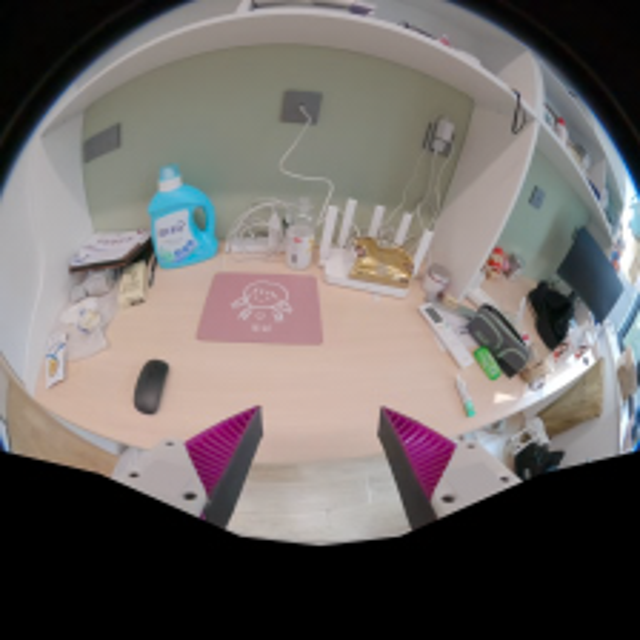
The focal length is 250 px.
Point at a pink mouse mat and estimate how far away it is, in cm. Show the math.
Position in the image: (261, 310)
Edge pixels: (205, 306), (319, 310)
Apparent size = √((319 − 205)² + (310 − 306)²) = 114 px
Actual size ≈ 25.9 cm
Distance = focal length × actual size ÷ apparent size = 250 × 25.9 ÷ 114 = 56.8 cm
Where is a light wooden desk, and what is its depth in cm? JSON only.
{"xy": [315, 387], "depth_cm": 43.8}
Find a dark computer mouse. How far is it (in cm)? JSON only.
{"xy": [152, 384], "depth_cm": 35.5}
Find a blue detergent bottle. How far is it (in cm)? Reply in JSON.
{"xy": [184, 218], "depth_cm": 49.9}
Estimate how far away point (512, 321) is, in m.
0.593
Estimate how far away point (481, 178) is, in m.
0.471
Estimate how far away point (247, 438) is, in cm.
11.8
